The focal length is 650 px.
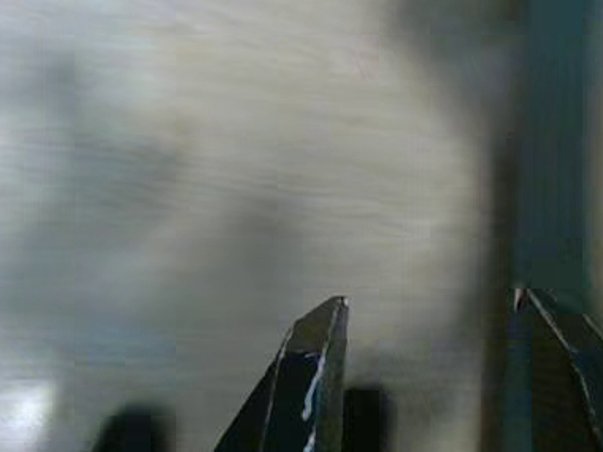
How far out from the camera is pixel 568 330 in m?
0.09

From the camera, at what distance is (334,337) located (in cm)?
9.6

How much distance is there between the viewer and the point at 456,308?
771mm

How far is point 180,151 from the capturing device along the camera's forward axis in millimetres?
648

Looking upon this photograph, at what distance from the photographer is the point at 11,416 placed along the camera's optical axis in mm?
585

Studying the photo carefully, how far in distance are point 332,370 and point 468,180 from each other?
2.378ft

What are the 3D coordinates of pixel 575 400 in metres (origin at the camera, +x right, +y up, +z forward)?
(0.035, -0.022, 0.079)

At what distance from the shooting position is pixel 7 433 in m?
0.58

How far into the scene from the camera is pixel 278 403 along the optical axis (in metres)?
0.08

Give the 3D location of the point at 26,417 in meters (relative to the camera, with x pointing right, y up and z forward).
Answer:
(-0.231, -0.163, 0.587)

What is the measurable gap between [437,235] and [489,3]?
0.30 m

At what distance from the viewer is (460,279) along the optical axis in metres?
0.77

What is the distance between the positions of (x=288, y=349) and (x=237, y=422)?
1.3 cm

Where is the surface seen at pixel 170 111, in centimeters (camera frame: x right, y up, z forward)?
(-12.6, 11.2, 65.0)

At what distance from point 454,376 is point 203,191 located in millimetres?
367

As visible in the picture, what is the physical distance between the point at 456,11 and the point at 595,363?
773 mm

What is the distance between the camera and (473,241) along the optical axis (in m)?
0.78
